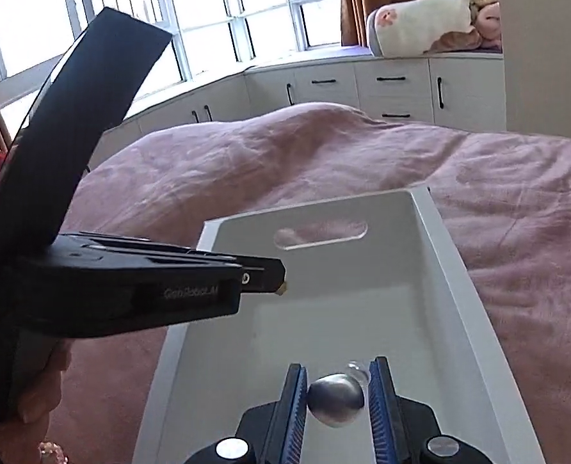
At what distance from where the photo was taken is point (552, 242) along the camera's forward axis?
33.4cm

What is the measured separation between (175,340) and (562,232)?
0.381 meters

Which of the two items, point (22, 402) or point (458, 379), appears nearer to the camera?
point (22, 402)

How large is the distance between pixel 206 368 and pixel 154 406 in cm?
5.9

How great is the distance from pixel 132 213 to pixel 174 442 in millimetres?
418

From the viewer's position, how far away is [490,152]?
55.7 centimetres

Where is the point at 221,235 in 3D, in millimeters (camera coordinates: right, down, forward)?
(-52, 2, 318)

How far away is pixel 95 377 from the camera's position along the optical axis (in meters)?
0.318

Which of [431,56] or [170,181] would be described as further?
[431,56]

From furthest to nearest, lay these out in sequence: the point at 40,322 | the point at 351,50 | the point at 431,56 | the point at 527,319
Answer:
1. the point at 351,50
2. the point at 431,56
3. the point at 527,319
4. the point at 40,322

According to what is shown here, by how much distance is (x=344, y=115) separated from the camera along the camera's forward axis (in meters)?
0.749

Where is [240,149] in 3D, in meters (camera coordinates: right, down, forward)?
(-0.076, -0.137, 0.642)

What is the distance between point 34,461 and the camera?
117mm

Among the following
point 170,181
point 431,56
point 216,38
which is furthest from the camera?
point 216,38

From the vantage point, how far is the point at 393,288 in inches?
13.69

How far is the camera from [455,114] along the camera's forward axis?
1423 millimetres

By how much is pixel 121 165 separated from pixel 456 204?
0.875 meters

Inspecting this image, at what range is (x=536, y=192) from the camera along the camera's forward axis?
1.365 ft

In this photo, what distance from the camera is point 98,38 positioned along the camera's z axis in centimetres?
10.2

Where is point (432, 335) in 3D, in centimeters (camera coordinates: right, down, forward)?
(11.1, 7.8, 27.6)

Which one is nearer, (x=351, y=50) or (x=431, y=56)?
(x=431, y=56)

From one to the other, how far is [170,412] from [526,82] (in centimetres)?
116.9

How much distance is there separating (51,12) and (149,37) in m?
2.418
